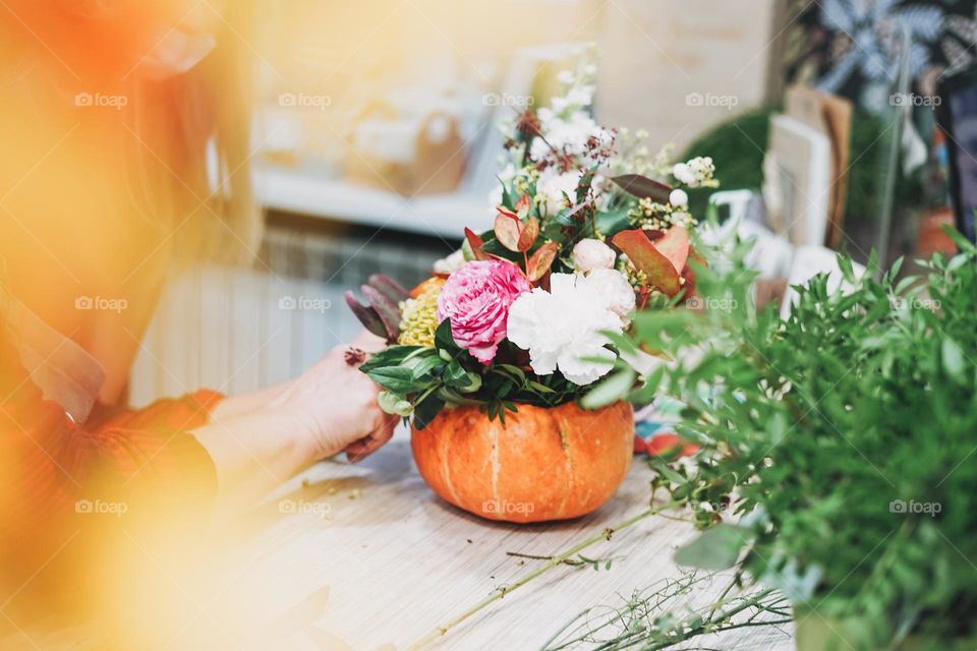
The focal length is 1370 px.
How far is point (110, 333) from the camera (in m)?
1.27
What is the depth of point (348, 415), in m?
1.12
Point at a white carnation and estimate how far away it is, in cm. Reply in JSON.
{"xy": [566, 328], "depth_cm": 97.5}
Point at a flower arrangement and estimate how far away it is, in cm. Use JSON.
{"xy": [541, 270], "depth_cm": 101.5}
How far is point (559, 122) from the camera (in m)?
1.13
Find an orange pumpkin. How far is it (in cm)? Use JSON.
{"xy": [527, 459], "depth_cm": 103.3}
